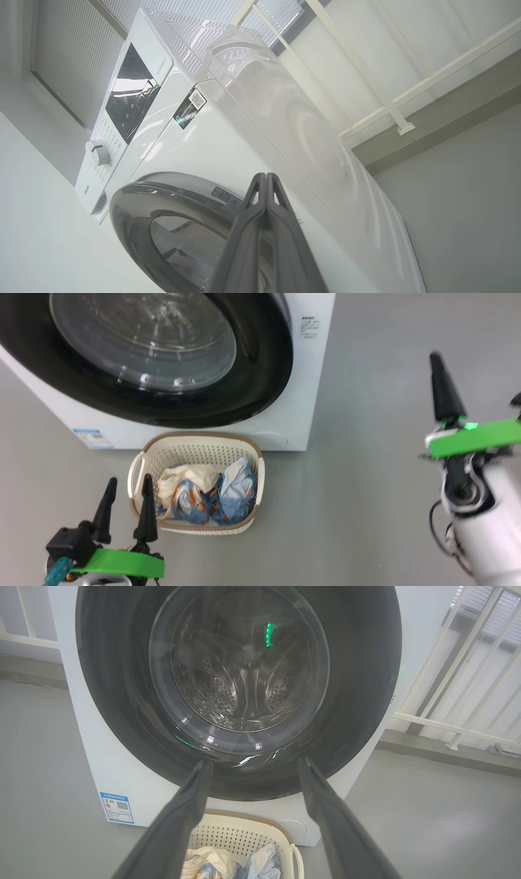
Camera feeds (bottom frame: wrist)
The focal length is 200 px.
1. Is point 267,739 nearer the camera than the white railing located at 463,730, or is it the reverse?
point 267,739
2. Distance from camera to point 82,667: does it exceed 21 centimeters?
Yes.
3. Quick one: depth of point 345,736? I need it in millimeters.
344
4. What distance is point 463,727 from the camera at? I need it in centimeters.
134
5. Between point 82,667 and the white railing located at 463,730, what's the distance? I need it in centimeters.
197
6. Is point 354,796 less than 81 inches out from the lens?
Yes.
